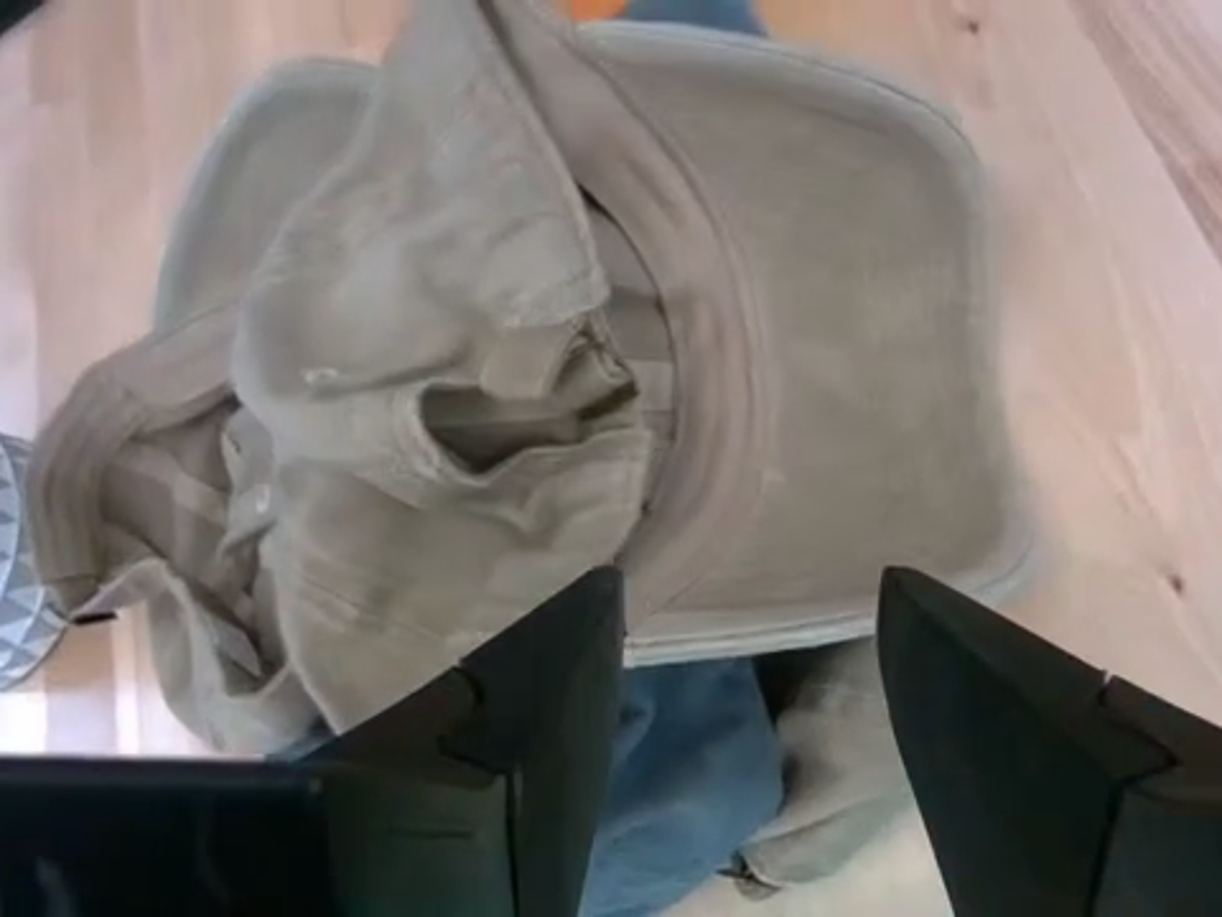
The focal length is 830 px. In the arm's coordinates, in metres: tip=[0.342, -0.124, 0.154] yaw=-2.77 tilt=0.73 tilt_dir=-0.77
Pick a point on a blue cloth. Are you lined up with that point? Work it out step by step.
Blue cloth: at (681, 762)
Where the gripper would land, going straight down: (882, 675)
Gap right in the picture ≈ -0.053 m
Gap up in the picture ≈ -0.026 m
Picture right, in the arm's axes = (cos(yaw), sin(yaw)) = (cos(-2.77), sin(-2.77)) = (-0.932, -0.363)
Picture up, in the arm's axes = (-sin(yaw), cos(yaw)) = (0.363, -0.932)
Move = gap right · picture right + gap up · picture up = -0.053 · (-0.932, -0.363) + (-0.026) · (0.363, -0.932) = (0.040, 0.043) m
New position = tip + move = (0.342, -0.124) + (0.040, 0.043) = (0.382, -0.081) m
Length of the move = √(0.040² + 0.043²) = 0.059 m
Lined up (within 0.02 m)? 0.059 ≥ 0.02, so no
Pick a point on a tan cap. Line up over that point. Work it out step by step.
Tan cap: at (782, 332)
Where the gripper would land, going straight down: (882, 675)
Gap right in the picture ≈ -0.014 m
Gap up in the picture ≈ 0.093 m
Picture right, in the arm's axes = (cos(yaw), sin(yaw)) = (cos(-2.77), sin(-2.77)) = (-0.932, -0.363)
Picture up, in the arm's axes = (-sin(yaw), cos(yaw)) = (0.363, -0.932)
Move = gap right · picture right + gap up · picture up = -0.014 · (-0.932, -0.363) + 0.093 · (0.363, -0.932) = (0.047, -0.082) m
New position = tip + move = (0.342, -0.124) + (0.047, -0.082) = (0.389, -0.206) m
Length of the move = √(0.047² + (-0.082)²) = 0.095 m
Lined up before moving (within 0.02 m)? 0.095 ≥ 0.02, so no
